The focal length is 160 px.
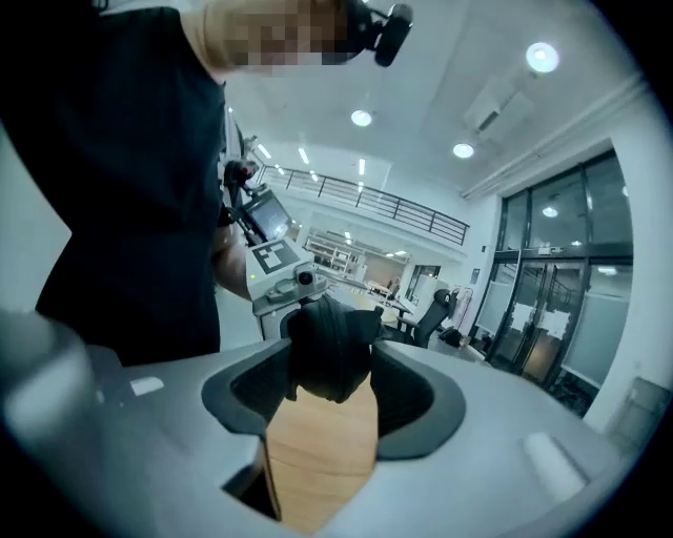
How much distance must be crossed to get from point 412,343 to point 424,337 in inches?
5.20

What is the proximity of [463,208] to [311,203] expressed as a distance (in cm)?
493.2

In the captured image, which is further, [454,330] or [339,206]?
[339,206]

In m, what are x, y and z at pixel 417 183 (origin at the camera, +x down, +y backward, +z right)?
(-2.677, -4.553, 2.781)

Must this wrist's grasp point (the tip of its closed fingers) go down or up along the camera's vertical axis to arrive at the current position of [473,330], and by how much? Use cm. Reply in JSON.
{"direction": "down", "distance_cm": 160.3}

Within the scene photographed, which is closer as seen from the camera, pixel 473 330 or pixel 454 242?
pixel 473 330

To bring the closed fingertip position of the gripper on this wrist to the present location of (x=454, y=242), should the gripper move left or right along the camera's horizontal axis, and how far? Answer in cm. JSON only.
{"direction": "right", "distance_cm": 368.2}

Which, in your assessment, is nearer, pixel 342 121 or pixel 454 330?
pixel 454 330

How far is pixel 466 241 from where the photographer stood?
4058 millimetres

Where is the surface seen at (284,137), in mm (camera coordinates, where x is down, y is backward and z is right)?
(-4954, -5067, -1901)

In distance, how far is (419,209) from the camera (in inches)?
175.11

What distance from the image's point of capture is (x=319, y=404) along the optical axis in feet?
1.237

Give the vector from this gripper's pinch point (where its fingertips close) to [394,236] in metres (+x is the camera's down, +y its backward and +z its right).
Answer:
(-0.887, -4.480, 1.857)

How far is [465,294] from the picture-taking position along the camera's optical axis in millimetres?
3449

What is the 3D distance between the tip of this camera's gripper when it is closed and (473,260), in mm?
5225

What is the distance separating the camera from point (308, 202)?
4783 millimetres

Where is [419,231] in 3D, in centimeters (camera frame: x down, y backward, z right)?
(-95.8, -426.0, 248.9)

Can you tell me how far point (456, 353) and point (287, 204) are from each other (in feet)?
20.203

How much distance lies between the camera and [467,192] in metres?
3.909

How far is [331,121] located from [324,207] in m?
2.824

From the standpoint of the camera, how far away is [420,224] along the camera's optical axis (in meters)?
4.466

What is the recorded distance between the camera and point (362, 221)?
15.176 feet

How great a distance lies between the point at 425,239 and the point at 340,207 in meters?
2.705

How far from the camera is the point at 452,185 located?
433.6 centimetres

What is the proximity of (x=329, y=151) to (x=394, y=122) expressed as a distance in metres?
2.761
